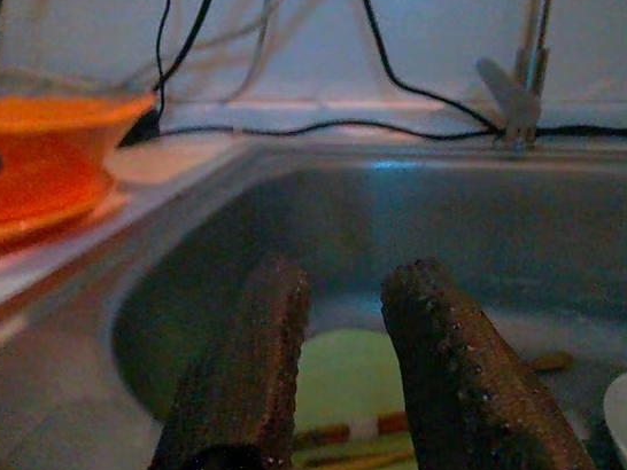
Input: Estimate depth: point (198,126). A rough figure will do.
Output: Somewhere near 539 millimetres.
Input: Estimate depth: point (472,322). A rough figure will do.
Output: Somewhere near 73 millimetres.
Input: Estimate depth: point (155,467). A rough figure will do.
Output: Somewhere near 60 millimetres.
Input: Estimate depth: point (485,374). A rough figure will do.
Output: Somewhere near 64 millimetres.
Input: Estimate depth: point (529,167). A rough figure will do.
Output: Somewhere near 416 millimetres.
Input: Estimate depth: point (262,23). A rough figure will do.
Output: Somewhere near 485 millimetres.
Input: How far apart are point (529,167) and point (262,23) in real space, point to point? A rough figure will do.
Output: Somewhere around 304 millimetres.
